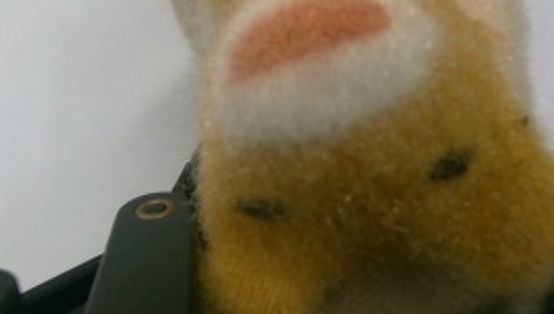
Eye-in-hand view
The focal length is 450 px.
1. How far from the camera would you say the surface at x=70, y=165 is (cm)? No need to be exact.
approx. 17 cm
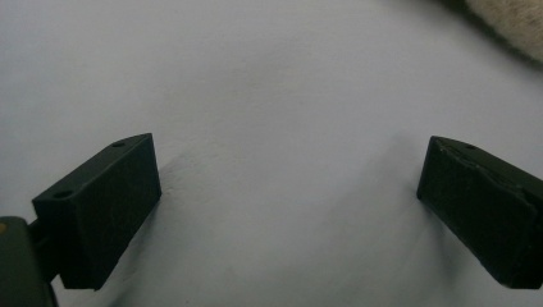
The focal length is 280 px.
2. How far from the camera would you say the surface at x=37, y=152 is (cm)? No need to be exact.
approx. 10 cm
